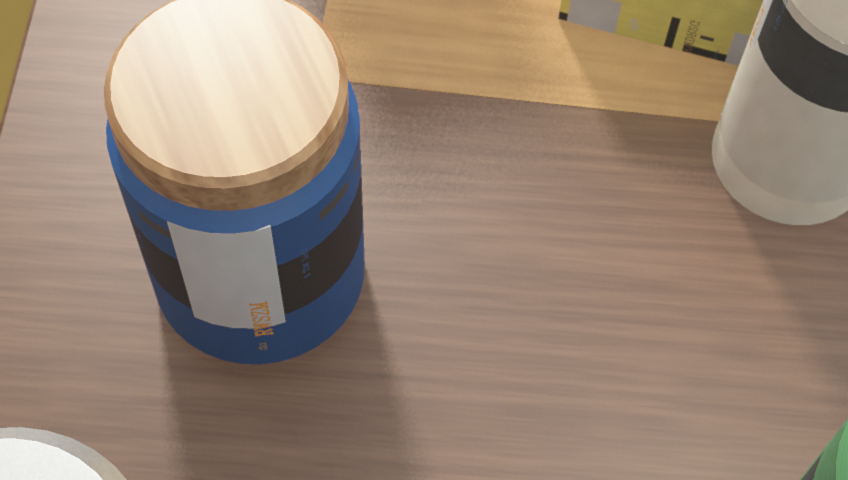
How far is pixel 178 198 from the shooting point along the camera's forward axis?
1.138 ft

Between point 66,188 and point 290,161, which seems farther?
point 66,188

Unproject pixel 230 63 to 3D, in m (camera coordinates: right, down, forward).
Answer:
(-0.049, -0.045, 0.354)

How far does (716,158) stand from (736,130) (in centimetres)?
2.5

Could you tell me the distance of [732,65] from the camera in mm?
491

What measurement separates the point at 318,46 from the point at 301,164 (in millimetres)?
34

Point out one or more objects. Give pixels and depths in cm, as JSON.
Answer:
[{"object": "jar", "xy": [240, 173], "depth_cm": 33.8}]

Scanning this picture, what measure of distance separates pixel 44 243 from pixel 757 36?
0.769ft

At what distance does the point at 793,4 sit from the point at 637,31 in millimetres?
111

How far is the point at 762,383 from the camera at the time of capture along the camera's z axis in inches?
17.05

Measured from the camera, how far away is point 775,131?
0.423 meters

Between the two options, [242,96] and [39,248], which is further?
[39,248]

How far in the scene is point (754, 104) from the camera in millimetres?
426

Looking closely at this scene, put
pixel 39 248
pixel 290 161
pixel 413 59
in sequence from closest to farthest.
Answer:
pixel 290 161, pixel 39 248, pixel 413 59

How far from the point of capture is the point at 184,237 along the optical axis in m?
0.359

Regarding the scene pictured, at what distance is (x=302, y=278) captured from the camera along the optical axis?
386mm

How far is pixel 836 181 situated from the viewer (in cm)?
43.6

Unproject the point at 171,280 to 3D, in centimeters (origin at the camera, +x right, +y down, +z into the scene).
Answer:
(-7.1, 1.1, 39.0)
